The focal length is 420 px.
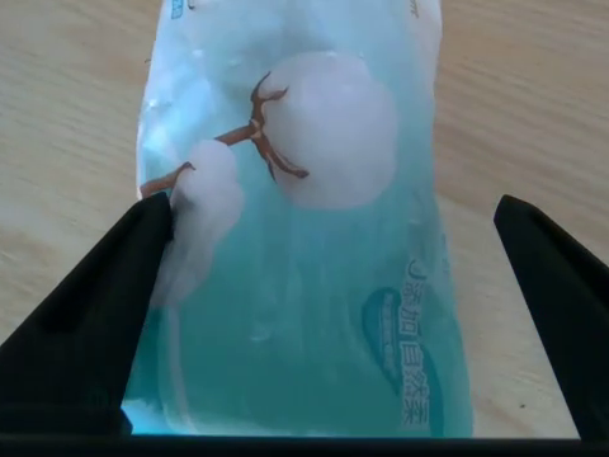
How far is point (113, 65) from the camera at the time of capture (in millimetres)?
191

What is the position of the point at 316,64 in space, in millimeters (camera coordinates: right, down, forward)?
(3, -43, 108)

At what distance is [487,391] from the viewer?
16.0cm

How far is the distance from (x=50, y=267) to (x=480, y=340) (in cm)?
17.4

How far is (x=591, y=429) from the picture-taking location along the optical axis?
8.2 centimetres

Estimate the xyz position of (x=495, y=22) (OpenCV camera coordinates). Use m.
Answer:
(0.091, -0.098, 0.195)

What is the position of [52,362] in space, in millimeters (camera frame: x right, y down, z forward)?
(-41, 22, 68)

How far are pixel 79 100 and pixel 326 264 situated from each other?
0.153 metres

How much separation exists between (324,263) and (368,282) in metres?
0.011

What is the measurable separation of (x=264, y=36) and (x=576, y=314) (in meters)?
0.100

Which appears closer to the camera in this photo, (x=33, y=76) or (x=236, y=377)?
(x=236, y=377)

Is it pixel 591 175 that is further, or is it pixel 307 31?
pixel 591 175

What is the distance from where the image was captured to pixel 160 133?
110 millimetres

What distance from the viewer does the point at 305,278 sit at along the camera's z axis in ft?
0.315

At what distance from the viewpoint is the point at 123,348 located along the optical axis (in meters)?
0.085

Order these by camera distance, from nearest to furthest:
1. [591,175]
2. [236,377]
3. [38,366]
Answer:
[38,366], [236,377], [591,175]

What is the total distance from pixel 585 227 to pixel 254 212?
0.475 ft

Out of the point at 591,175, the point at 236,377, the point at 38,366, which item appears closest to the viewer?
the point at 38,366

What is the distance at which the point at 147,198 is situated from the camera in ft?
0.339

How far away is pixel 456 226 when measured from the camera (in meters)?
0.177

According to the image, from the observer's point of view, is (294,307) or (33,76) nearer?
(294,307)

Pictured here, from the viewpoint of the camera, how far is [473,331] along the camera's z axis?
16.6cm

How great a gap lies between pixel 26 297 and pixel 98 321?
113 millimetres
